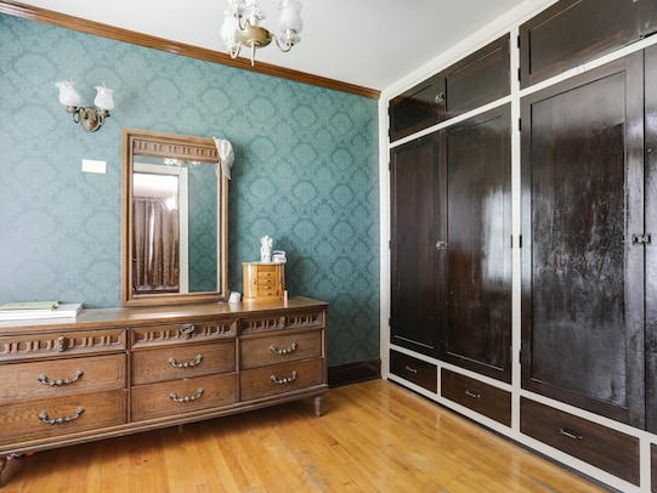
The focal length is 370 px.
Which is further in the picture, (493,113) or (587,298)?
(493,113)

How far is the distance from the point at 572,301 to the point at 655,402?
0.57 meters

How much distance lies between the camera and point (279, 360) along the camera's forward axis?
8.57 feet

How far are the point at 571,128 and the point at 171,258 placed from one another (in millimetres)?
2710

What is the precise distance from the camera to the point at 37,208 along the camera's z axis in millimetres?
2315

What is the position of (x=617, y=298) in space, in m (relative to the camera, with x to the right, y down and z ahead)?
(1.47, 0.27, 1.97)

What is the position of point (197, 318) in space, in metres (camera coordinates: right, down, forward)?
(-0.84, 0.46, 2.30)

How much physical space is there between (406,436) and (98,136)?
2.95m

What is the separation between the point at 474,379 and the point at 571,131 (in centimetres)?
173

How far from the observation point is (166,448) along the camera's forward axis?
2275mm

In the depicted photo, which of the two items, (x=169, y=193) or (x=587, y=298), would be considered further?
(x=169, y=193)

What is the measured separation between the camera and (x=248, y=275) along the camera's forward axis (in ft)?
9.47

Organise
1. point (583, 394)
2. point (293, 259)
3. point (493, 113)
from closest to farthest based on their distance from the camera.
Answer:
point (583, 394) → point (493, 113) → point (293, 259)

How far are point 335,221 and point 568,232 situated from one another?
73.0 inches

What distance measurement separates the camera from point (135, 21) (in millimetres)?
2463

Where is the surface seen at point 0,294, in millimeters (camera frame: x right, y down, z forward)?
(-2063, 302, 2205)

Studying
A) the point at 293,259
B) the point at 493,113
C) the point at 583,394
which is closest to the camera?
the point at 583,394

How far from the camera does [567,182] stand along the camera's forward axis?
2.18m

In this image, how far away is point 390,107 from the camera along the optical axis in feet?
12.0

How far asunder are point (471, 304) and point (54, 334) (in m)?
2.66

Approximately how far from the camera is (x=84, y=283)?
2.44 m

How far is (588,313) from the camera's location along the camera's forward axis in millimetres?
2083

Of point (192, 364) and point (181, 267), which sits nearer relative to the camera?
point (192, 364)
